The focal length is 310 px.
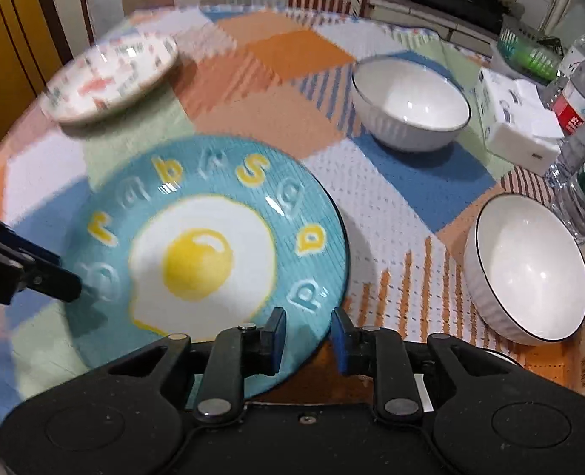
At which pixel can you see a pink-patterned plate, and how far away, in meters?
(112, 76), 0.351 meters

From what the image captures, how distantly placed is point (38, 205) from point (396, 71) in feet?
1.32

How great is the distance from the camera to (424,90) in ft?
0.96

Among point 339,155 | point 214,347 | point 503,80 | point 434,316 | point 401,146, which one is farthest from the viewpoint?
point 503,80

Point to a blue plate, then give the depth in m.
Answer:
(201, 256), 0.218 m

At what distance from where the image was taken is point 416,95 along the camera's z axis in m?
0.30

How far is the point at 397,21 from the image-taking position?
99.2cm

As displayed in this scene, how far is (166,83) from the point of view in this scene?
13.68 inches

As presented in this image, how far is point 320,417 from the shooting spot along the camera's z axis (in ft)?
0.18

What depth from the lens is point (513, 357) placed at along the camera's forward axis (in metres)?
0.20

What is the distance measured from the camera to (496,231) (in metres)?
0.22

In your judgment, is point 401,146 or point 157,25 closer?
point 401,146

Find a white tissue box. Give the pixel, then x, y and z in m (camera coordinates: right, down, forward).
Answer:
(520, 119), at (0.254, -0.136, 0.273)

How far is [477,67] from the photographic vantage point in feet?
1.39

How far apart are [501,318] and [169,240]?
0.769 ft

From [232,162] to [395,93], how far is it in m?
0.19

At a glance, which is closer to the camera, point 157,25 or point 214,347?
point 214,347

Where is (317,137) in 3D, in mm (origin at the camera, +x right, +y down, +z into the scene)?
(24, -98, 302)

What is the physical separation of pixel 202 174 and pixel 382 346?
20.2 centimetres

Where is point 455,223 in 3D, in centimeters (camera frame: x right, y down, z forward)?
(14.5, -1.3, 25.7)
